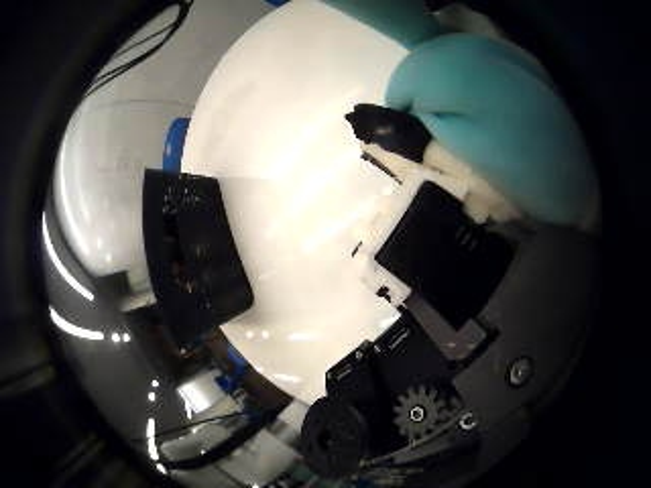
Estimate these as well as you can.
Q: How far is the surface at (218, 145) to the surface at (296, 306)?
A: 32.5cm.
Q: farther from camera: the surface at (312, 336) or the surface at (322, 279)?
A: The surface at (312, 336).
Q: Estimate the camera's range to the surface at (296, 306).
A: 17.4cm.
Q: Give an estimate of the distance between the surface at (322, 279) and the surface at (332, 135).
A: 13.4cm.
